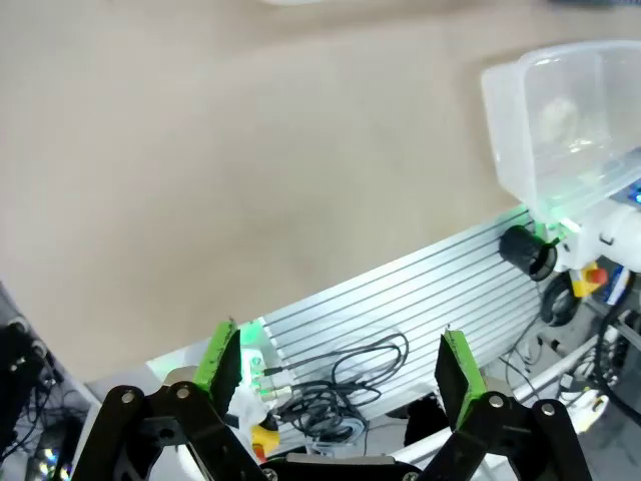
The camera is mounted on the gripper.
[request] Find the distance between the ribbed aluminium rail located at x=421, y=291 and the camera. No need to be exact.
[reply] 27 in
[request] The surface at x=583, y=400 vs the surface at x=24, y=257, which is nearer the lens?
[reply] the surface at x=24, y=257
[request] I need to know: is the surface at x=94, y=235 over 28 in from the camera?
[reply] no
[request] Tell me the distance from the camera to the surface at x=254, y=208. No need to be exact.
[reply] 16 in
[request] Check which of the surface at x=331, y=375 and the surface at x=223, y=61 is farther from the camera.
[reply] the surface at x=331, y=375
[request] how far apart the ribbed aluminium rail located at x=421, y=291 and the surface at x=94, y=235
No need to be exact.
[reply] 22 in
[request] Checking: how far is the surface at x=38, y=164 from my camera right now? No need to be exact.
[reply] 13 in
[request] how far the surface at x=38, y=164 from the surface at x=254, y=208
No need to be exact.
[reply] 11 in
